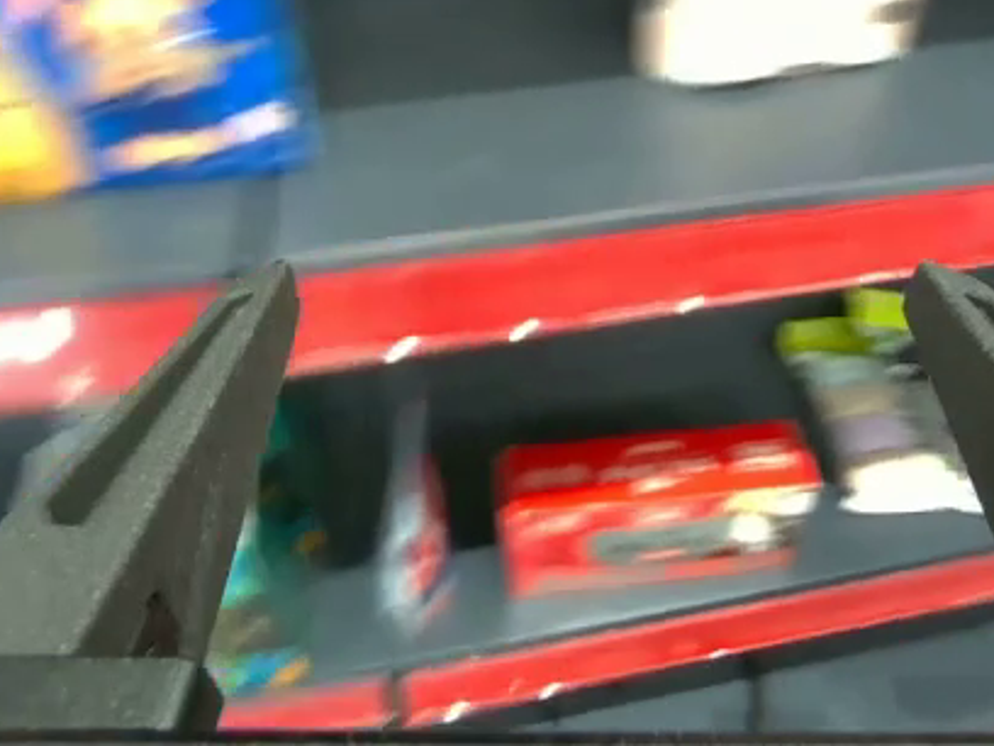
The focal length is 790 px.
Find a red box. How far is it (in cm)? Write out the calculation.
Pixel: (659, 505)
Edge pixels: (498, 522), (818, 490)
Size in the image = sqrt((818 - 498)^2 + (522 - 490)^2) = 322 px
Real size ≈ 25.2 cm
Depth = focal length * real size / size in the image = 790 * 25.2 / 322 = 61.8 cm
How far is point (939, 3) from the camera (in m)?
0.55
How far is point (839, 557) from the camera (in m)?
0.70
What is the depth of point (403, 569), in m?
0.58
